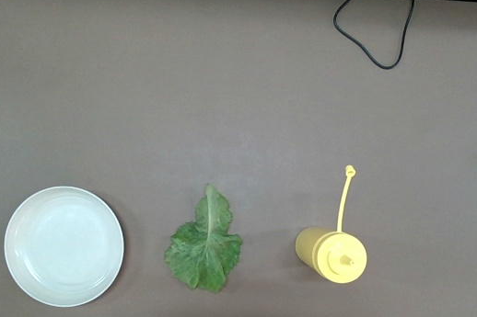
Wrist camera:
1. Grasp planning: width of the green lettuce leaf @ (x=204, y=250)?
11.1 cm
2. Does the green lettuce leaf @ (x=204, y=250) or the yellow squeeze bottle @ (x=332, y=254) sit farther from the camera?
the green lettuce leaf
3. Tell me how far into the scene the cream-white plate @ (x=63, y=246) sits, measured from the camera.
59.5 cm
